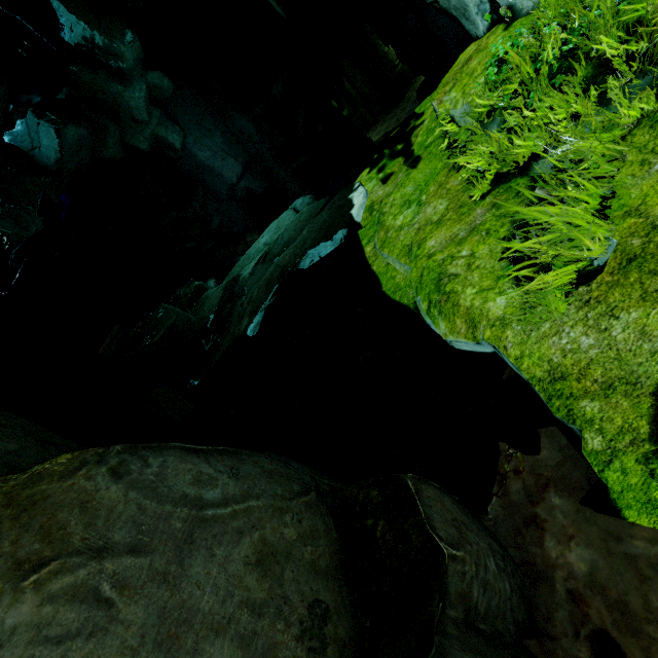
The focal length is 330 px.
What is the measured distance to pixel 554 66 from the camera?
2748 mm

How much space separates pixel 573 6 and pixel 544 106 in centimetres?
67

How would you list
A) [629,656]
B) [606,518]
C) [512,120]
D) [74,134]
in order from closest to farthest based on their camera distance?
[629,656], [606,518], [512,120], [74,134]

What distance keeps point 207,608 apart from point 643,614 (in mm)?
1769

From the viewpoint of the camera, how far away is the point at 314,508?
1.90 metres

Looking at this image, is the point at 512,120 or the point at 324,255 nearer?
the point at 512,120

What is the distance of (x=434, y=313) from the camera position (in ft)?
10.5

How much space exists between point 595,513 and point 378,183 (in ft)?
22.3

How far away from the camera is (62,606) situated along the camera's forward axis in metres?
1.04

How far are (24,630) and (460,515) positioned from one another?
6.23ft

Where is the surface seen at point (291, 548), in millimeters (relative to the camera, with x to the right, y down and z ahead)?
(-187, 1091, 1636)

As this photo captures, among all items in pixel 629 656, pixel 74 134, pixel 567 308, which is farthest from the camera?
pixel 74 134

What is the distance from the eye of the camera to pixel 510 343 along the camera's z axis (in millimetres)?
2355

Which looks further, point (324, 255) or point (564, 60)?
point (324, 255)

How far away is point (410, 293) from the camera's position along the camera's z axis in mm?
4180

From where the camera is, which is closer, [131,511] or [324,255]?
[131,511]

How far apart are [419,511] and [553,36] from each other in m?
3.48

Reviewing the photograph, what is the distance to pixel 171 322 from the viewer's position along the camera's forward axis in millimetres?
11711

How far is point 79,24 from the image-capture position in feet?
42.5

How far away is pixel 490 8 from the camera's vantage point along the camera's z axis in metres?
3.70

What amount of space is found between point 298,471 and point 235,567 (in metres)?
0.95

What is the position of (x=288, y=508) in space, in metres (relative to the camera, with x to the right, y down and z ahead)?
(-0.22, 0.98, 1.80)

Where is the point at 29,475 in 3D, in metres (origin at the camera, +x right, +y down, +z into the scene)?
(-1.27, 0.62, 1.40)
